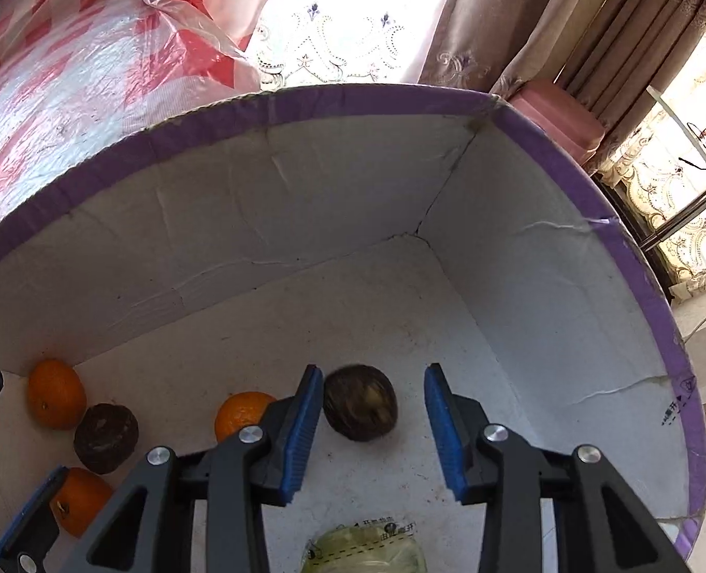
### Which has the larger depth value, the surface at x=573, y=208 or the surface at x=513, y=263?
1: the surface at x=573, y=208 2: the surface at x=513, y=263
2

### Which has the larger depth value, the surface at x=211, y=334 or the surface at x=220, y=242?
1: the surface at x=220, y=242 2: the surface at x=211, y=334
2

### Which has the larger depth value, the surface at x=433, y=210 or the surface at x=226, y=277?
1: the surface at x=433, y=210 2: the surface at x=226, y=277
1

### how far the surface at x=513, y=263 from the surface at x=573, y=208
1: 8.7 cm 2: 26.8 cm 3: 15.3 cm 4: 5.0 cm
4

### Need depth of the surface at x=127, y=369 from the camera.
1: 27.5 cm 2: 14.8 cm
2

